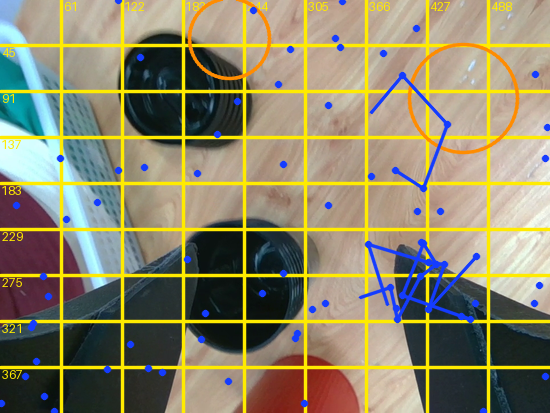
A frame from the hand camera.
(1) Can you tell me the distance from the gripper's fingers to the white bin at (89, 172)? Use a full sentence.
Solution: The white bin at (89, 172) is located 306 mm from the end effector's fingertips.
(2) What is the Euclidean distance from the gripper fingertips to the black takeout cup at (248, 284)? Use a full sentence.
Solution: The gap from the gripper tips to the black takeout cup at (248, 284) is around 178 mm.
